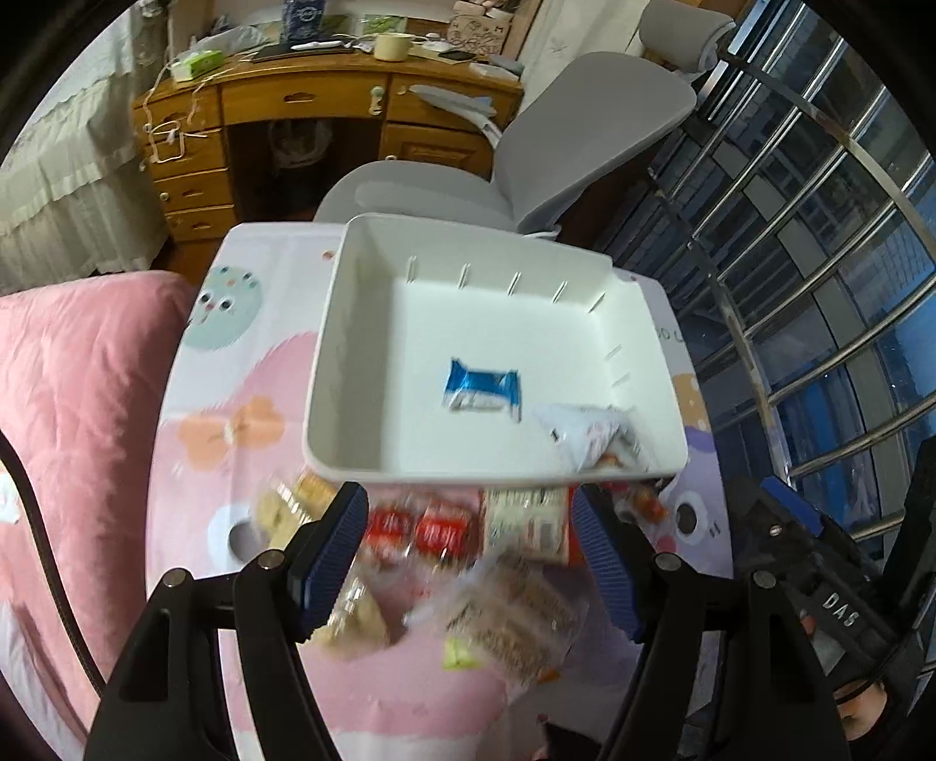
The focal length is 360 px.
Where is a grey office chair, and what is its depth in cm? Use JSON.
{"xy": [585, 129], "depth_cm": 46.5}
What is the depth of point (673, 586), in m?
0.066
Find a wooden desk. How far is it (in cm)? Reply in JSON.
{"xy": [327, 105], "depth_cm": 68.3}
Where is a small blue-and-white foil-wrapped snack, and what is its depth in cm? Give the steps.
Position in the image: (485, 391)
Opposite edges: (445, 383), (520, 396)
Apparent span = √((520 - 445)² + (396 - 383)²) = 76 px
Actual span ≈ 7.6 cm
Distance = focal length × actual span / apparent span = 360 × 7.6 / 76 = 36.0 cm
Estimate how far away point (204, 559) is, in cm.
23.0
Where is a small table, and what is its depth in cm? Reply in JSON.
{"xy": [245, 374], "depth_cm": 30.7}
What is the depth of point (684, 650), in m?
0.049
